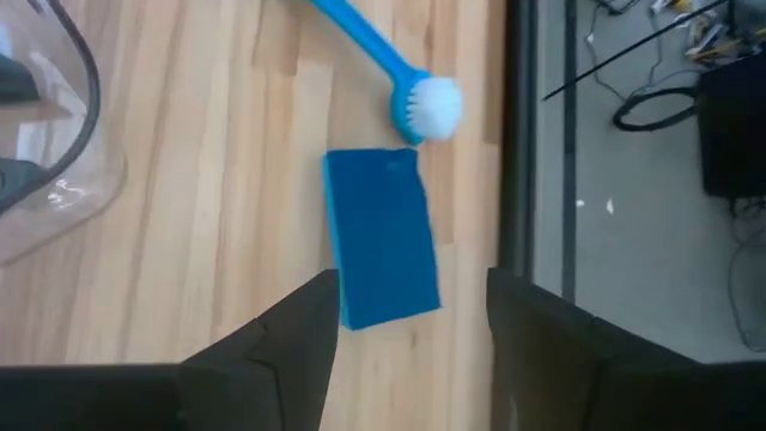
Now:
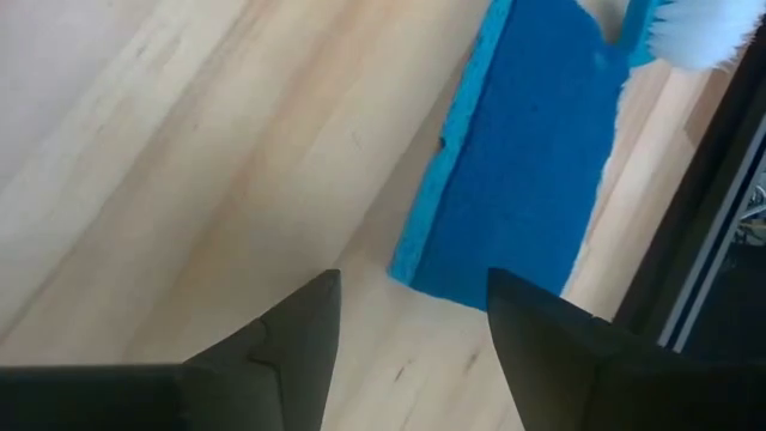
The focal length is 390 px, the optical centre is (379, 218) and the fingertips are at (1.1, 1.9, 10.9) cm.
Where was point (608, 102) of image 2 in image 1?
[409, 179]
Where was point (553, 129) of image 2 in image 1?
[384, 213]
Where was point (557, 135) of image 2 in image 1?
[388, 215]
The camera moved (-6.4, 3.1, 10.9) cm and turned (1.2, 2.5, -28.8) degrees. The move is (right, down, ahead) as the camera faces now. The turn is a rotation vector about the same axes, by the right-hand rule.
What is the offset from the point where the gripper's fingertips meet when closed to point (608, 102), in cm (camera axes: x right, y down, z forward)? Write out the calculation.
In image 1: (409, 179)
Lens distortion: small
With the camera's turn undone = (409, 179) rotated by (-1.2, -2.5, 28.8) degrees = (406, 202)
Shift in x = 406 - 608 = -202 px
Pixels from centre = 406 - 379 = 27 px
Depth = (focal length * move right - pixels from centre * move ahead) / shift = (390 * (-6.4) - 27 * 10.9) / (-202) = (-2496 - 294.3) / (-202) = -2790.3 / (-202) = 13.8 cm
Right of the camera = (x - centre x) * depth / focal length = (608 - 379) * 13.8 / 390 = 8.1 cm
Down from the camera = (y - centre y) * depth / focal length = (102 - 218) * 13.8 / 390 = -4.1 cm
From the fingertips = (right, down, depth) - fingertips = (8.1, -4.1, 13.8) - (1.1, 1.9, 10.9) = (7.0, -6.0, 2.9) cm
Between the fingers? no
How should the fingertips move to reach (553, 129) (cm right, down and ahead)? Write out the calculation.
In image 1: (384, 213)
Lens distortion: small
With the camera's turn undone = (384, 213) rotated by (-1.2, -2.5, 28.8) degrees = (367, 220)
Shift in x = 367 - 553 = -186 px
Pixels from centre = 367 - 379 = -12 px
Depth = (focal length * move right - pixels from centre * move ahead) / shift = (390 * (-6.4) - (-12) * 10.9) / (-186) = (-2496 - (-130.8)) / (-186) = -2365.2 / (-186) = 12.7 cm
Right of the camera = (x - centre x) * depth / focal length = (553 - 379) * 12.7 / 390 = 5.7 cm
Down from the camera = (y - centre y) * depth / focal length = (129 - 218) * 12.7 / 390 = -2.9 cm
From the fingertips = (right, down, depth) - fingertips = (5.7, -2.9, 12.7) - (1.1, 1.9, 10.9) = (4.6, -4.8, 1.8) cm
Between the fingers? no
